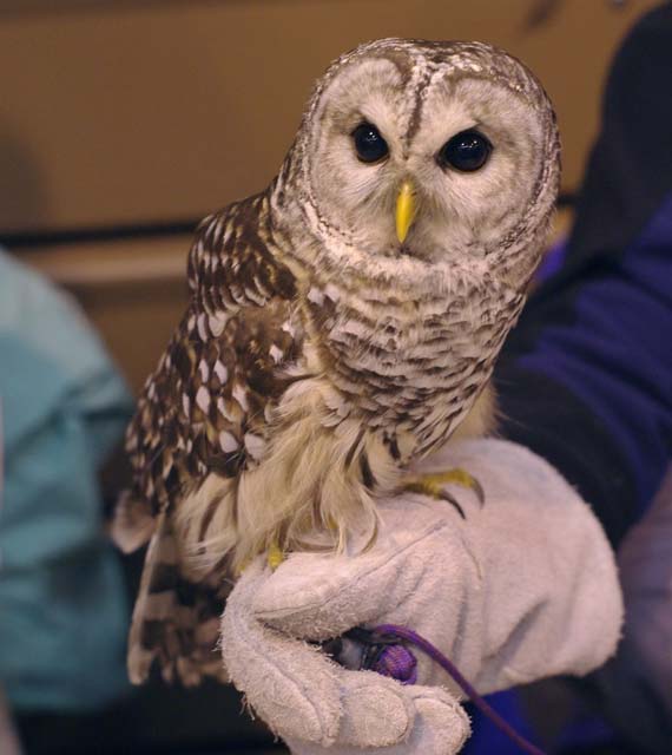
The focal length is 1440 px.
Prompt: Length of the straight line joining pixel 446,196 and the white falconry glove at pixel 437,591?
(A) 25 centimetres (B) 15 centimetres
Response: (A) 25 centimetres

Prompt: Length of the straight line joining pixel 218,557 and pixel 433,473?
(A) 8 centimetres (B) 15 centimetres
Response: (B) 15 centimetres

Prompt: Is pixel 433,473 in excess of 190 centimetres from the lens?
(A) No (B) Yes
Response: (A) No

Prompt: Who's closer to the camera, pixel 218,557 or pixel 446,196?
(A) pixel 218,557 (B) pixel 446,196
Response: (B) pixel 446,196

Prompt: So how far away from us is the white falconry glove at pixel 437,591 in this picture?
(A) 123 centimetres (B) 87 centimetres
Response: (B) 87 centimetres

Prompt: From the camera's point of view, is pixel 402,454 more than 200 centimetres away?
(A) Yes (B) No
Response: (B) No

